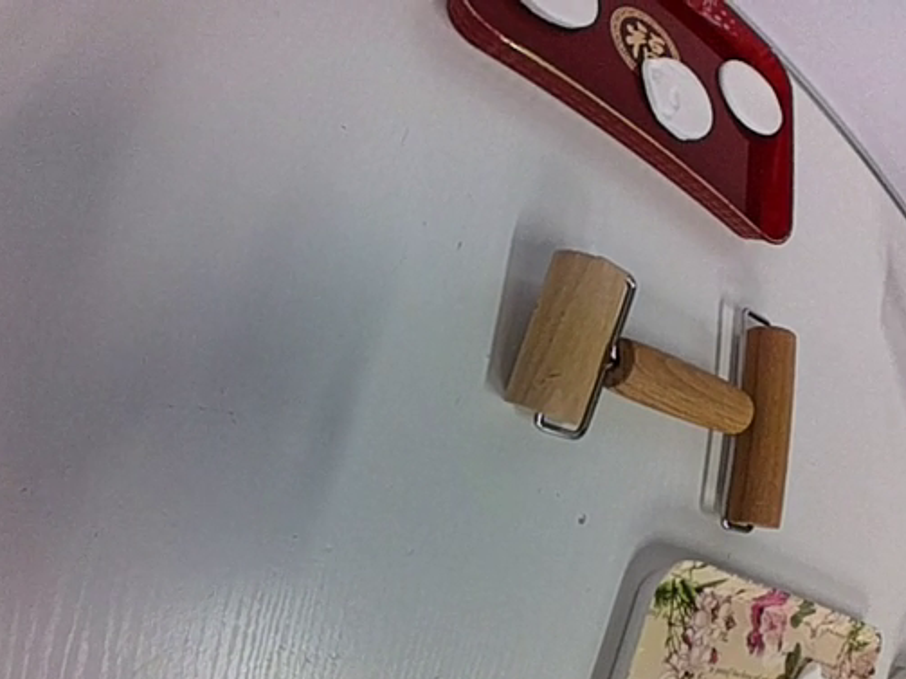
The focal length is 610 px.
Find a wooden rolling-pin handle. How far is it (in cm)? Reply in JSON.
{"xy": [649, 377], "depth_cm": 23.9}
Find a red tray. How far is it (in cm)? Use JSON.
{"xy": [737, 172], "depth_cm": 32.4}
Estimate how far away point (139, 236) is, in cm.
17.6
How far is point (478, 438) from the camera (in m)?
0.233
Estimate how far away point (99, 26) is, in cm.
16.5
